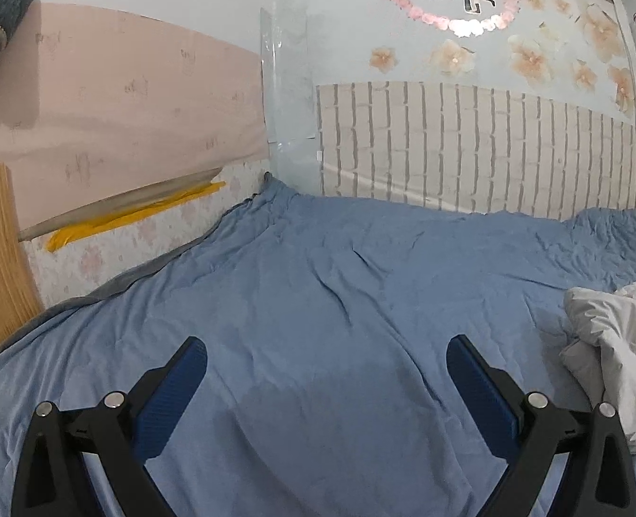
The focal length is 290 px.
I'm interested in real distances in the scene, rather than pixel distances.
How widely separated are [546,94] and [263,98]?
1451 mm

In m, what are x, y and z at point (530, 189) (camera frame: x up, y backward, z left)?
(0.329, -1.087, -1.008)

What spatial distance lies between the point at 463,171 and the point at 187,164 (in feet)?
3.963

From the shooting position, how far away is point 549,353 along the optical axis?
13.14 inches

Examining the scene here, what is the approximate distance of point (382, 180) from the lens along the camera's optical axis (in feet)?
4.584

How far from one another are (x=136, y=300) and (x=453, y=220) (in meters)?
0.956

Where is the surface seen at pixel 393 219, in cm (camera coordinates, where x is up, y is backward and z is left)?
(13.3, -96.1, -25.4)

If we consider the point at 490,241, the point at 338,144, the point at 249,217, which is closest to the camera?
the point at 490,241

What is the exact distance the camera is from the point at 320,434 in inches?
11.10

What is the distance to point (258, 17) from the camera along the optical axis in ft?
3.903

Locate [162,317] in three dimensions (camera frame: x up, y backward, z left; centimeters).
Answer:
(-11.5, -51.2, 30.9)

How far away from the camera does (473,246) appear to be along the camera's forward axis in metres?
0.738

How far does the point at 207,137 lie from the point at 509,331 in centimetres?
120.8

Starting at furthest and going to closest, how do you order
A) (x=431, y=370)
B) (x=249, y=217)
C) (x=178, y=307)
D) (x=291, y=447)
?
1. (x=249, y=217)
2. (x=178, y=307)
3. (x=431, y=370)
4. (x=291, y=447)

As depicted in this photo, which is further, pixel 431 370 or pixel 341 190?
pixel 341 190

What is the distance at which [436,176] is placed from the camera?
4.196ft

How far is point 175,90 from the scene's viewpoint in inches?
34.25

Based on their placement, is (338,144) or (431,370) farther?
(338,144)

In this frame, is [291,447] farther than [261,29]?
No

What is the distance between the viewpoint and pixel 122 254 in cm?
73.4

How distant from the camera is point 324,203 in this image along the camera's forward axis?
3.840 feet

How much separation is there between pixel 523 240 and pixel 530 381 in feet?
2.064

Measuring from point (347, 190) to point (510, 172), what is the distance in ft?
2.758
